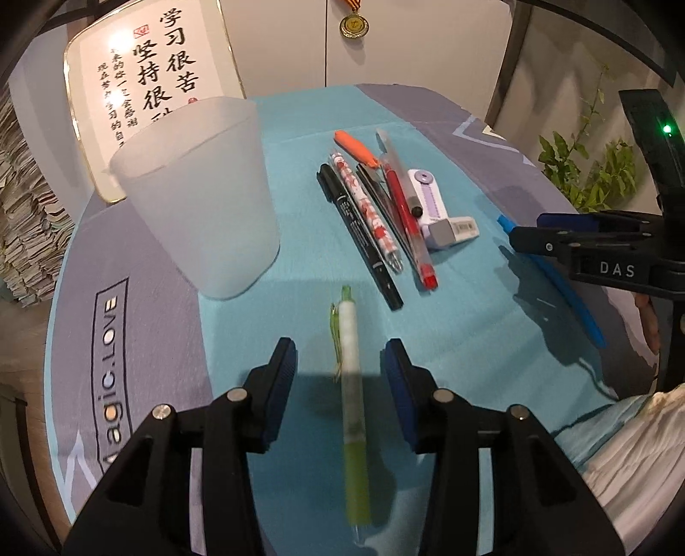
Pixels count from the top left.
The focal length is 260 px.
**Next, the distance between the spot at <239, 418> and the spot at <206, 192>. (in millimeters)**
81 millimeters.

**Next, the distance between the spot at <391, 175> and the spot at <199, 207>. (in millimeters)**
154 millimeters.

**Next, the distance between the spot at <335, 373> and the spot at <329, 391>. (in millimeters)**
10 millimeters.

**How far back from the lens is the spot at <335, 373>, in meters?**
0.126 meters.

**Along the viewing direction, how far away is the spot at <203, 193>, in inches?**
3.4 inches.

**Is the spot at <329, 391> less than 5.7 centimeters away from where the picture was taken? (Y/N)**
N.

